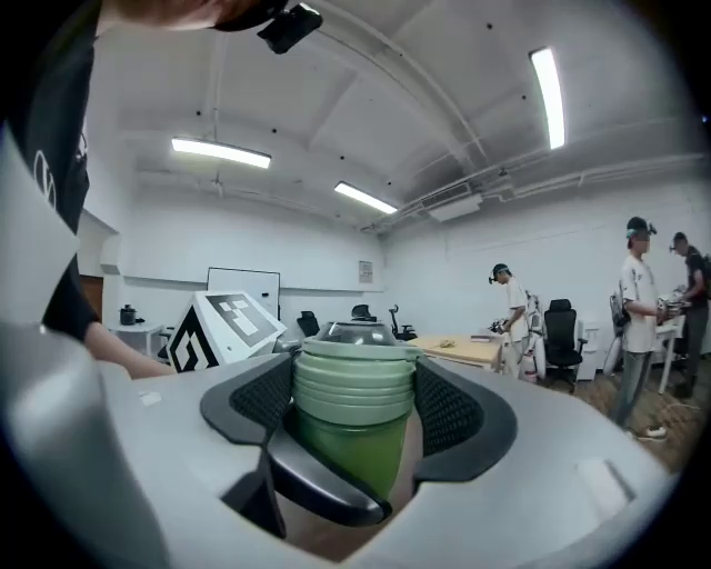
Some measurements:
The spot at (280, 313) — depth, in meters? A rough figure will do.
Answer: 3.07 m
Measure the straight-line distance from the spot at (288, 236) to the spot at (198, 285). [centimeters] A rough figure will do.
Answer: 192 cm
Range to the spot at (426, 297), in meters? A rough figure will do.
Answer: 3.66 m
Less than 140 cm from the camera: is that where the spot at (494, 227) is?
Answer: No
